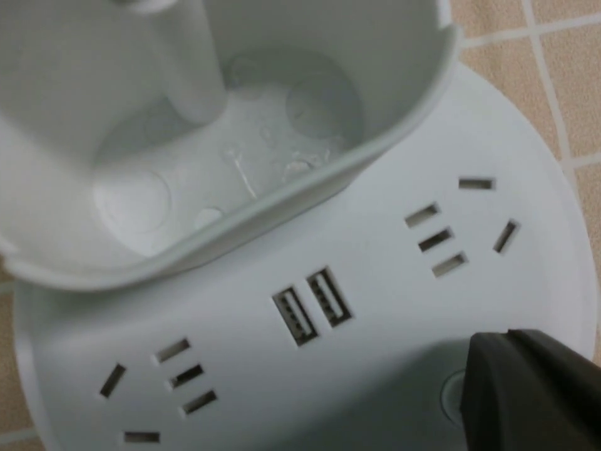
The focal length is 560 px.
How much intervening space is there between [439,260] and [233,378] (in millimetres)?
51

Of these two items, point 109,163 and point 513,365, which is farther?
point 109,163

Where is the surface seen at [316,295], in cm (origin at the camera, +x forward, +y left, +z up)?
(12.3, -0.3, -1.5)

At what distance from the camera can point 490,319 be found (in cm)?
12.4

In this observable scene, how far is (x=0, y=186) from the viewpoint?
0.085 meters

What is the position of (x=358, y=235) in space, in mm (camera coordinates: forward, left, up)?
(124, -13, -2)

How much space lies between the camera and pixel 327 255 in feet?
0.403

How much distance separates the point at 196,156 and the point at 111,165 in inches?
0.72

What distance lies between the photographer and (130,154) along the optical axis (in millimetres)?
124

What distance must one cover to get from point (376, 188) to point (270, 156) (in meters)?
0.025

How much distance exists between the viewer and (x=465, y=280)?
0.408 ft

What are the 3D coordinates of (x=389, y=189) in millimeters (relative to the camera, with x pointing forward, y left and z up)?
(126, -20, 8)

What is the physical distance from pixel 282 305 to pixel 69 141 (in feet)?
0.178

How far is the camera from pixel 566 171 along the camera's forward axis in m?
0.153

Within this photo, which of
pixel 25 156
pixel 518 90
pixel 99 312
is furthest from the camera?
pixel 518 90

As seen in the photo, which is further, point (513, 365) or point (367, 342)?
point (367, 342)

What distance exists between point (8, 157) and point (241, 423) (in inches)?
2.71

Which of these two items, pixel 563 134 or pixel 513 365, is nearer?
pixel 513 365

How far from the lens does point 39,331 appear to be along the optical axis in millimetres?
118

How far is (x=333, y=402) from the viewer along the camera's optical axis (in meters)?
0.120

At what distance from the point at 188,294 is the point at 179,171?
27 millimetres

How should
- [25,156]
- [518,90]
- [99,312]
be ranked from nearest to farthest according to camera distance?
[25,156] → [99,312] → [518,90]

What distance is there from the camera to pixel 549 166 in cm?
13.0
